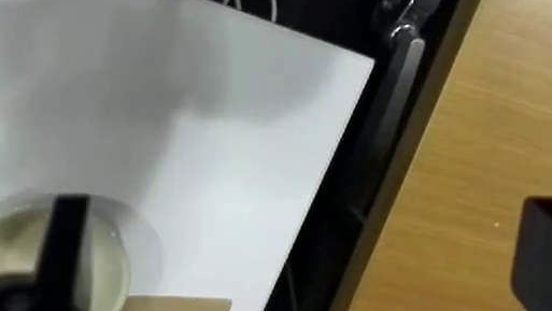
The bowl at pixel (105,264): more than 370 mm from the lens or not?
A. No
B. Yes
Answer:
B
The spot at pixel (241,30) is how far from the camera?
A. 1063 mm
B. 625 mm
Answer:
B
Depth estimate for the spot at pixel (269,16), please.
A. 1837 mm
B. 1108 mm
Answer:
A
